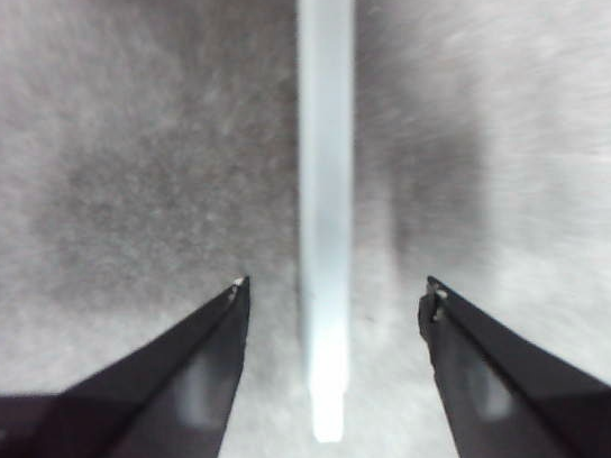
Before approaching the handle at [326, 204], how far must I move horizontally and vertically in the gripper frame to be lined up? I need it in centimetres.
Move 0.3 centimetres left and 2.2 centimetres up.
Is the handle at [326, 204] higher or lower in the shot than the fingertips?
In the shot, the handle at [326, 204] appears higher than the fingertips.
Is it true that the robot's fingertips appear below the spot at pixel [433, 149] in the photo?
Yes.
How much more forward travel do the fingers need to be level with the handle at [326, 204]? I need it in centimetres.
0.8 centimetres.
